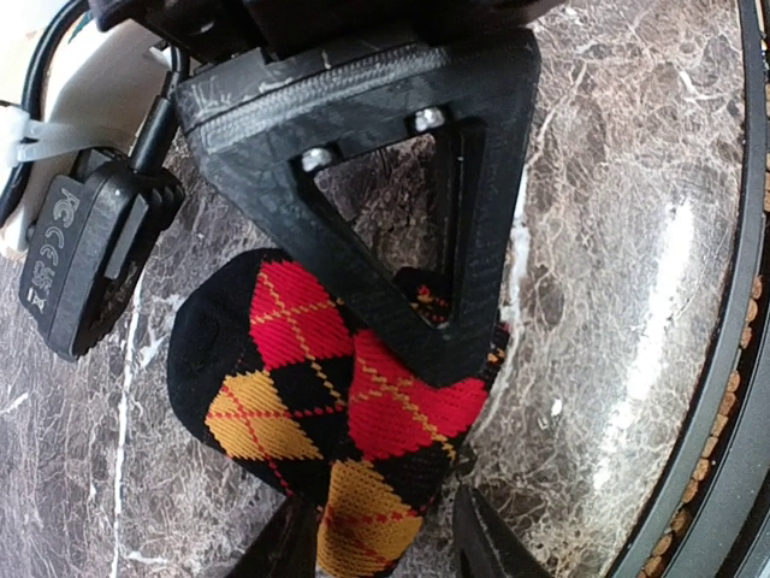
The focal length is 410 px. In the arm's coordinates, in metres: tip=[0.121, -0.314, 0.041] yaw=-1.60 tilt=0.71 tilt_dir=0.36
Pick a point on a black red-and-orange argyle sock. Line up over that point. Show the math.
Black red-and-orange argyle sock: pixel (260, 349)
Where the gripper would land: (388, 502)
Offset right in the image ≈ -0.049 m
Offset up in the image ≈ 0.043 m
Image right, in the arm's axes = (cos(yaw), sin(yaw)) = (cos(-1.60), sin(-1.60)) = (-0.029, -1.000)
Image up, in the arm's axes = (-sin(yaw), cos(yaw)) = (1.000, -0.029)
Move = offset right × image right + offset up × image up = -0.049 × (-0.029, -1.000) + 0.043 × (1.000, -0.029) = (0.044, 0.048) m
Goal = tip + move = (0.121, -0.314) + (0.044, 0.048) = (0.165, -0.266) m
Distance to move = √(0.044² + 0.048²) = 0.065 m
Lined up before moving (within 0.02 m)? 0.065 ≥ 0.02, so no
